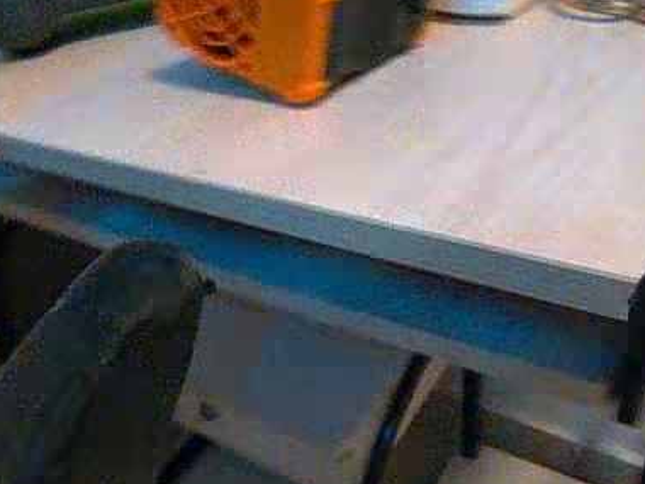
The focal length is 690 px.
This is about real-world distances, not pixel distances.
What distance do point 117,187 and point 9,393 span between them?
210mm

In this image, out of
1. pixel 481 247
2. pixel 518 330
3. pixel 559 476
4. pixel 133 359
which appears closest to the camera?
pixel 133 359

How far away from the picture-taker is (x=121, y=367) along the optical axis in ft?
0.231

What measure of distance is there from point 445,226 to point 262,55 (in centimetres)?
11.3

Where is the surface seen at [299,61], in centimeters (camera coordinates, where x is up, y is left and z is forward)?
(6.8, 0.8, 25.9)

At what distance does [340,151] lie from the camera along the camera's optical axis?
24.6cm

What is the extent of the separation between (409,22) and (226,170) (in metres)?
0.112

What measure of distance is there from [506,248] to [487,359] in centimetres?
7.0

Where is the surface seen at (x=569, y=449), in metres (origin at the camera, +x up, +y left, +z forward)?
(-0.266, -0.316, 0.860)

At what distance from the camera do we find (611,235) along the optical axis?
0.618 ft

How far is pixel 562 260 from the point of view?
0.182 meters

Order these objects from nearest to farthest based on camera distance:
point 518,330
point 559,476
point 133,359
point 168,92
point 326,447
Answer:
point 133,359 < point 518,330 < point 168,92 < point 326,447 < point 559,476

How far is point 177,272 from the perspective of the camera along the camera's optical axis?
91 millimetres

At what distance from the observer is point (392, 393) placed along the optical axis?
2.048 ft

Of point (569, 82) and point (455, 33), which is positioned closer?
point (569, 82)

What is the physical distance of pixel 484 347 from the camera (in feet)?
0.806

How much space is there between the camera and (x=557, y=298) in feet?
0.603

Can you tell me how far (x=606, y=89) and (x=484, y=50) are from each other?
0.229ft

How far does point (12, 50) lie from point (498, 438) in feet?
2.517

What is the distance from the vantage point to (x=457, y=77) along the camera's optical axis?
0.970 feet

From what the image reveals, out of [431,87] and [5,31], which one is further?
[5,31]

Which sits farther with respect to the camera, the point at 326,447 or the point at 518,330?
the point at 326,447

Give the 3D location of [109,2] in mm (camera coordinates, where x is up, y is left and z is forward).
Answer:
(130, 115, 377)
